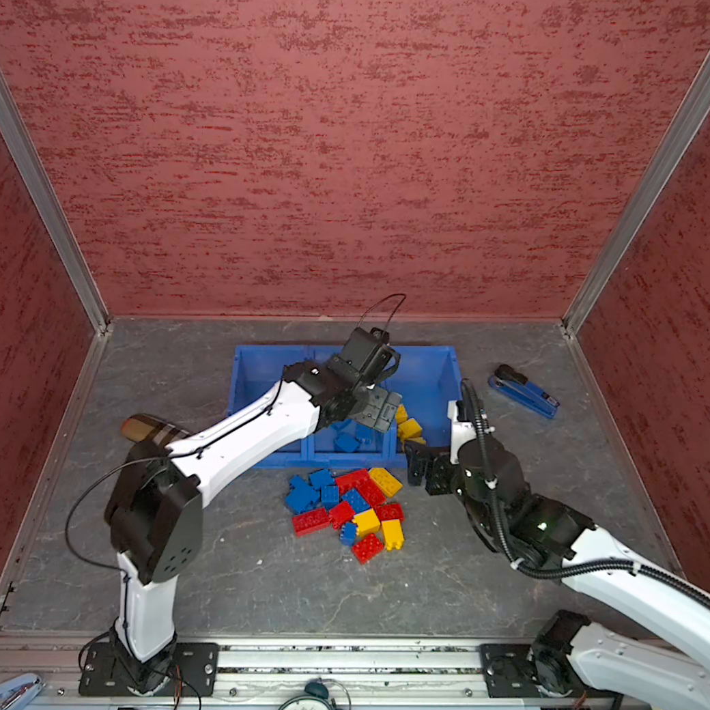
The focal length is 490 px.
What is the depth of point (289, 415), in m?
0.570
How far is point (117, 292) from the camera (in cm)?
121.8
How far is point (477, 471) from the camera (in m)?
0.592
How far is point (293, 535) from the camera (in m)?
0.898
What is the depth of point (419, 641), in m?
0.792
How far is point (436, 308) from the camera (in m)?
1.247
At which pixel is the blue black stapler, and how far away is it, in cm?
(513, 385), 107.2 cm
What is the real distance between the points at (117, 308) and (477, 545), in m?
0.997
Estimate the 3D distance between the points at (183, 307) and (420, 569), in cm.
82.4
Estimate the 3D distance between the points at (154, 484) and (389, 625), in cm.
49.8
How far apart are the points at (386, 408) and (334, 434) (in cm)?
24.8
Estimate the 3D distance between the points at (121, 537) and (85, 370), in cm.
79.8
